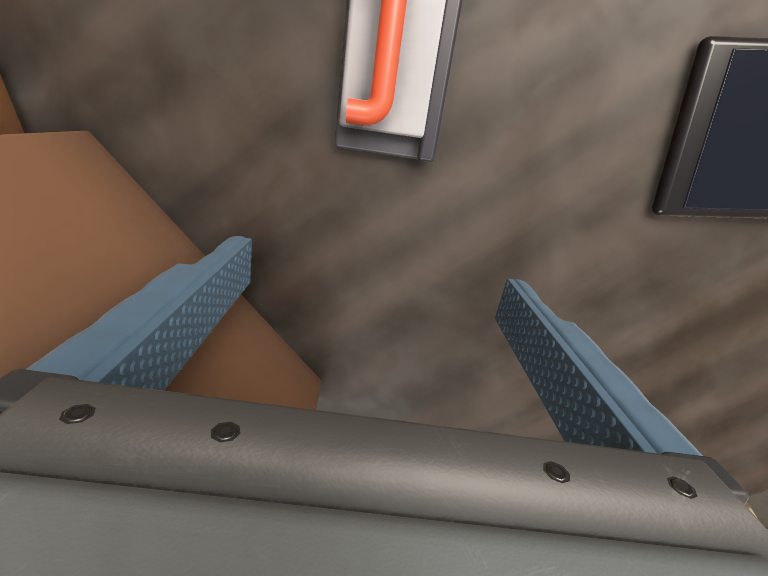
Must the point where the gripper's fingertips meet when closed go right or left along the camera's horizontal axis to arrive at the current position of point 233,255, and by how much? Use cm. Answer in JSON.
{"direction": "left", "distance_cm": 6.2}

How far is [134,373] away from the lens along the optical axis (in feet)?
0.347

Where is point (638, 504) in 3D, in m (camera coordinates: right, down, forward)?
(0.043, 0.037, 0.069)

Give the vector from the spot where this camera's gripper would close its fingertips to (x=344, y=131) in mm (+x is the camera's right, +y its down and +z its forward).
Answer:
(-16, -70, -17)

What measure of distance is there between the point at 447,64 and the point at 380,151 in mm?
47

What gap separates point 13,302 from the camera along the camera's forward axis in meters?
0.120

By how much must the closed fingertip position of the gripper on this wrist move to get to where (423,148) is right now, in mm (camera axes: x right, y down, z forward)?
(21, -61, -20)

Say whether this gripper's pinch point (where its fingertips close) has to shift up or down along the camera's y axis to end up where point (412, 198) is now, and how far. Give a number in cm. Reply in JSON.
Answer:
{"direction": "up", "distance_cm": 4.2}

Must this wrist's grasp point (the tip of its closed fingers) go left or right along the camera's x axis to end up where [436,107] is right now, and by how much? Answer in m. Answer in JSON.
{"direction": "right", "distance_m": 0.026}

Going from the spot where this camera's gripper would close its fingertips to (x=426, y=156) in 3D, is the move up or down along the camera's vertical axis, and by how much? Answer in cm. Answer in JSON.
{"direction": "up", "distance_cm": 5.7}

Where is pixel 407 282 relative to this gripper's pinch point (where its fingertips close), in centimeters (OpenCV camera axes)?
(1.6, 0.1, 2.0)

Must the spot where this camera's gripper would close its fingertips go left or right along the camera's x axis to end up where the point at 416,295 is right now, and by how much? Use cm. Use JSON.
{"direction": "right", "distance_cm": 2.1}

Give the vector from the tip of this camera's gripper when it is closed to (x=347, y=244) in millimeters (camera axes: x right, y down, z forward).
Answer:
(-17, -20, 11)

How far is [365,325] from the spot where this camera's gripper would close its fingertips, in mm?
41

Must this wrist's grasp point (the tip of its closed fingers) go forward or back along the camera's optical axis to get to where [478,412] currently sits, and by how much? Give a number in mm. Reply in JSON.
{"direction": "forward", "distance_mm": 56}

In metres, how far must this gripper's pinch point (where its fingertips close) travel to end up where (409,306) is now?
0.034

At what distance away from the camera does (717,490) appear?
75mm

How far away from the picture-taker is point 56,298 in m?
0.132
